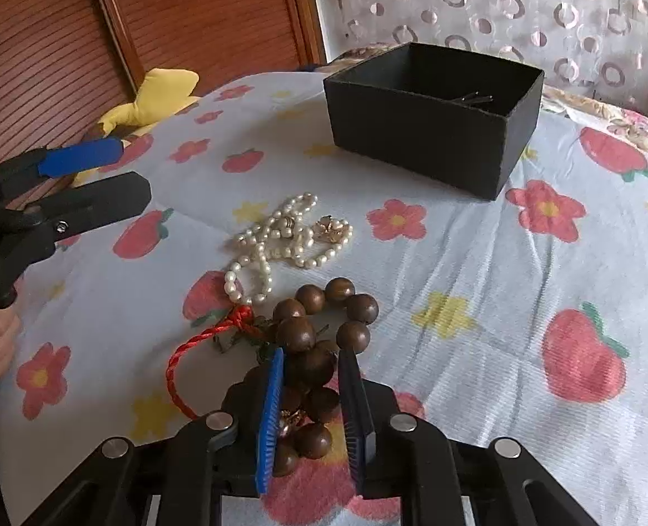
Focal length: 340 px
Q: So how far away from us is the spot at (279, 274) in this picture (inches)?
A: roughly 6.9 in
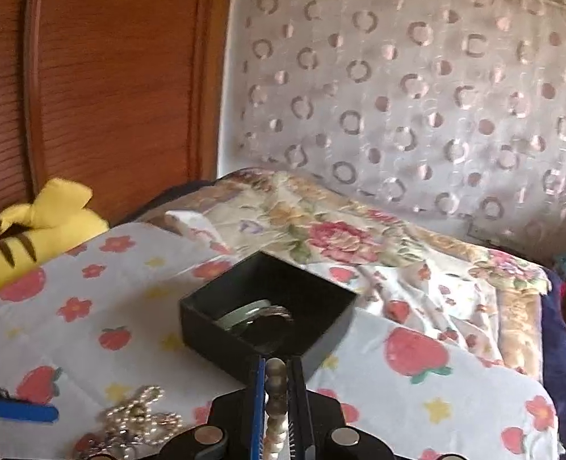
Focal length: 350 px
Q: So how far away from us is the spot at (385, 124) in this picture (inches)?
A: roughly 76.2 in
